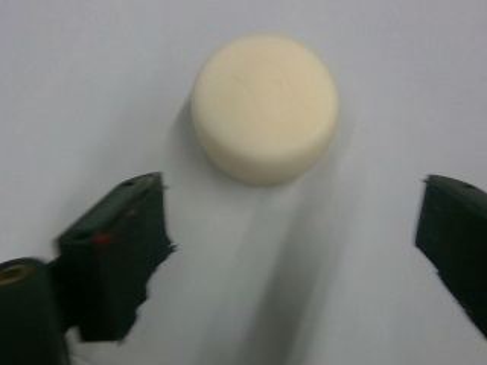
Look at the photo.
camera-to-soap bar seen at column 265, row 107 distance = 5.3 inches
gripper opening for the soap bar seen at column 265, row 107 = 2.5 inches
